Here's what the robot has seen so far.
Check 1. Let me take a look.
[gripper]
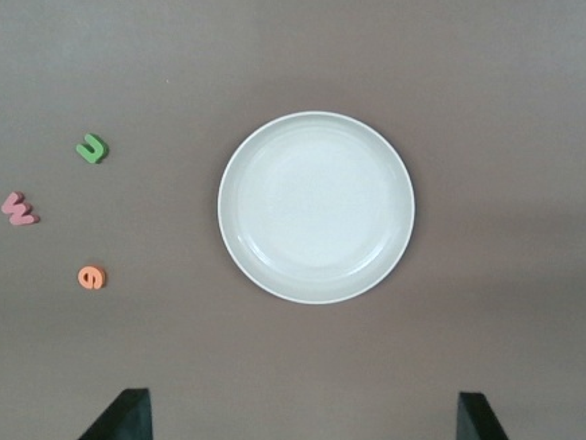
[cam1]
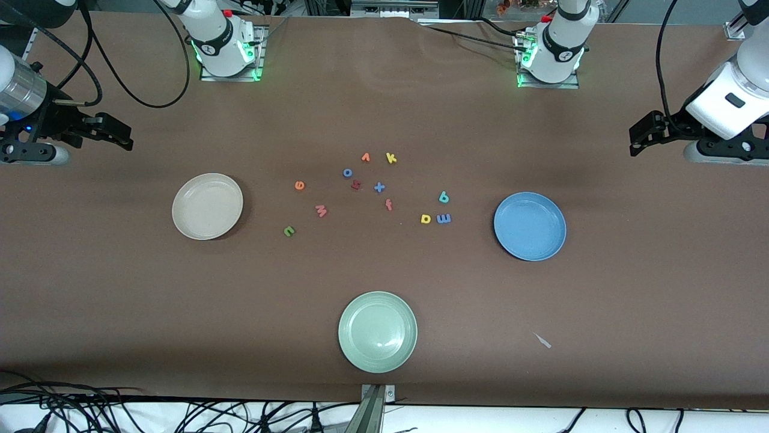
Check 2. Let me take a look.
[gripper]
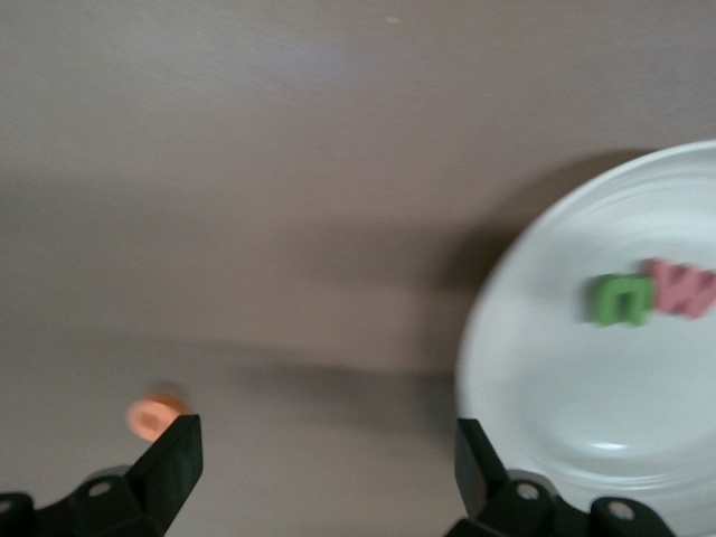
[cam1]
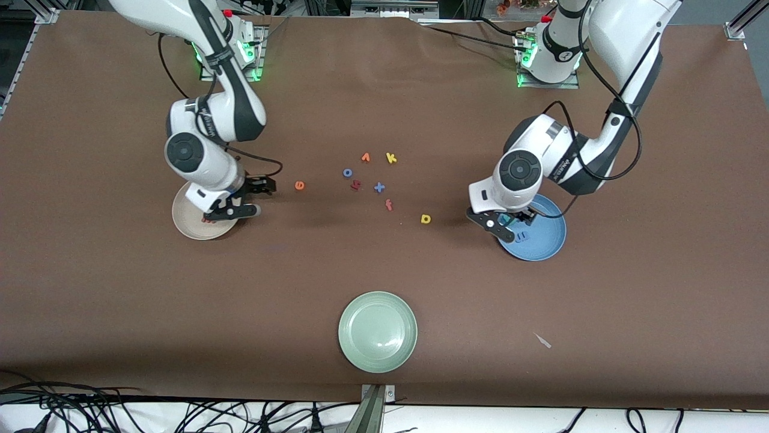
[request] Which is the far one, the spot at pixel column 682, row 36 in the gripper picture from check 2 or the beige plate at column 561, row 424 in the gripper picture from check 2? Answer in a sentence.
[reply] Of the spot at pixel column 682, row 36 in the gripper picture from check 2 and the beige plate at column 561, row 424 in the gripper picture from check 2, the one with the larger depth is the beige plate at column 561, row 424 in the gripper picture from check 2.
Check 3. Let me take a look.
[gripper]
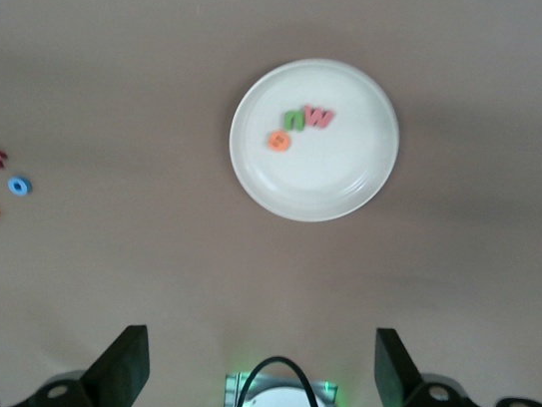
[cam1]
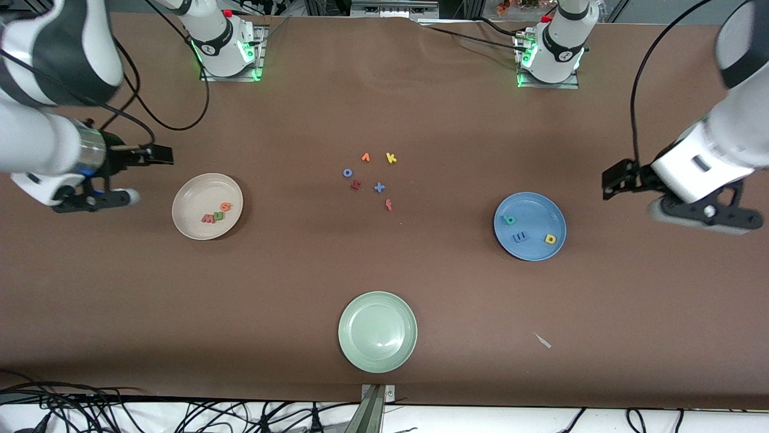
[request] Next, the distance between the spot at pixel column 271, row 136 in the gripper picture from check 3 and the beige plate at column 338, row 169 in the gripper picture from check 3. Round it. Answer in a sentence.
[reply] A straight line from the spot at pixel column 271, row 136 in the gripper picture from check 3 to the beige plate at column 338, row 169 in the gripper picture from check 3 would be 9 cm long.
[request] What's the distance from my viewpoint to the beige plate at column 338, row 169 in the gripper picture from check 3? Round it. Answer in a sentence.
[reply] The range from the camera to the beige plate at column 338, row 169 in the gripper picture from check 3 is 48 cm.
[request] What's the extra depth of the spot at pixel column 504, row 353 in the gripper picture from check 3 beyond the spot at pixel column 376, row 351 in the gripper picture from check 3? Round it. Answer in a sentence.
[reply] The distance from the camera to the spot at pixel column 504, row 353 in the gripper picture from check 3 exceeds that to the spot at pixel column 376, row 351 in the gripper picture from check 3 by 46 cm.
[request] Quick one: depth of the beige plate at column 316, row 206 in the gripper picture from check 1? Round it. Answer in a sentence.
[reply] From where the picture was taken, the beige plate at column 316, row 206 in the gripper picture from check 1 is about 54 cm away.
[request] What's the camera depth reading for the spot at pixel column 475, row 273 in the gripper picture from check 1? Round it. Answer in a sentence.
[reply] From where the picture was taken, the spot at pixel column 475, row 273 in the gripper picture from check 1 is about 55 cm away.
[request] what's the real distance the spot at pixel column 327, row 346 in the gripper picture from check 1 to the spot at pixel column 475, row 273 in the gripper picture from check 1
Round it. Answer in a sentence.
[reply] The distance from the spot at pixel column 327, row 346 in the gripper picture from check 1 to the spot at pixel column 475, row 273 in the gripper picture from check 1 is 18 cm.
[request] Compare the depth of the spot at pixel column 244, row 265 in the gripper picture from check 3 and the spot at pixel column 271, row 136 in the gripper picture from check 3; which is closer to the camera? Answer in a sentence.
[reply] Measured from the camera, the closer of the spot at pixel column 244, row 265 in the gripper picture from check 3 and the spot at pixel column 271, row 136 in the gripper picture from check 3 is the spot at pixel column 271, row 136 in the gripper picture from check 3.
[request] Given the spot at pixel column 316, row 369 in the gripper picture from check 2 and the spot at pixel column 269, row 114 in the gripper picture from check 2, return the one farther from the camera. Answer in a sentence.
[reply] For the spot at pixel column 316, row 369 in the gripper picture from check 2 versus the spot at pixel column 269, row 114 in the gripper picture from check 2, the deeper object is the spot at pixel column 316, row 369 in the gripper picture from check 2.
